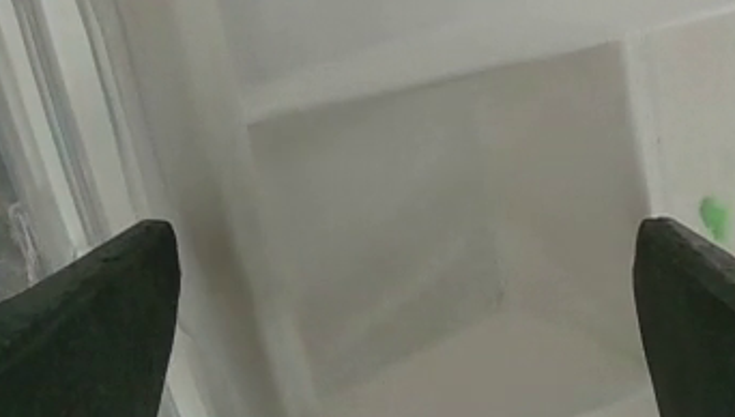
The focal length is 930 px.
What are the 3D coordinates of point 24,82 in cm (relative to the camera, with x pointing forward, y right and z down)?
(26.7, -9.7, -3.6)

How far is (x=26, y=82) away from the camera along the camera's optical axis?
10.51 inches

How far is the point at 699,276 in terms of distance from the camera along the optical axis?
4.49 inches

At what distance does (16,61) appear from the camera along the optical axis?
267mm

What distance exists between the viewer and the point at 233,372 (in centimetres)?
17.0

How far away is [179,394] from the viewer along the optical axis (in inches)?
9.52

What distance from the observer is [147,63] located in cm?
15.3

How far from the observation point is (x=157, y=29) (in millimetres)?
150

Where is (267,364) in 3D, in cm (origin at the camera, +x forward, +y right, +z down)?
(16.7, -1.7, 2.7)

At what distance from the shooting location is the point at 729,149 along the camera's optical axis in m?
0.198

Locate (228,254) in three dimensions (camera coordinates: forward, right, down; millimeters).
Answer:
(161, -23, 8)

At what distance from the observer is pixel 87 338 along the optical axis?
10.9 cm
